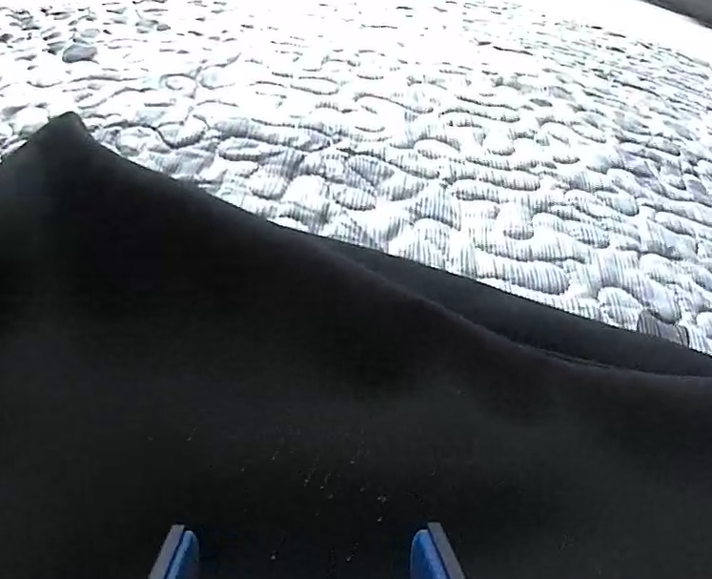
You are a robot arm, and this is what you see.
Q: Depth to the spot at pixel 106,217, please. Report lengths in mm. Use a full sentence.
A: The depth of the spot at pixel 106,217 is 154 millimeters.
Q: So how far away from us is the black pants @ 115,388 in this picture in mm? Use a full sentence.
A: The depth at the black pants @ 115,388 is 131 millimeters.
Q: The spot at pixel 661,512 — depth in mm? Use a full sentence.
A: The distance from the camera to the spot at pixel 661,512 is 123 millimeters.
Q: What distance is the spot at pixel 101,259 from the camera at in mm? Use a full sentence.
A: In camera coordinates, the spot at pixel 101,259 has a depth of 149 millimeters.
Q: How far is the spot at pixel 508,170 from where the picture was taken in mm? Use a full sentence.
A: The estimated depth of the spot at pixel 508,170 from the camera is 263 millimeters.
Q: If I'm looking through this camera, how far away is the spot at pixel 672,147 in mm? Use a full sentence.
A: Measured from the camera, the spot at pixel 672,147 is 309 millimeters away.
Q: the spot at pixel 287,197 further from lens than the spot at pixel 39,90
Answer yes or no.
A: No.
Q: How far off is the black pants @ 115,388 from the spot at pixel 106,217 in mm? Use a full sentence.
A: In the real scene, the spot at pixel 106,217 and the black pants @ 115,388 are separated by 52 millimeters, point to point.
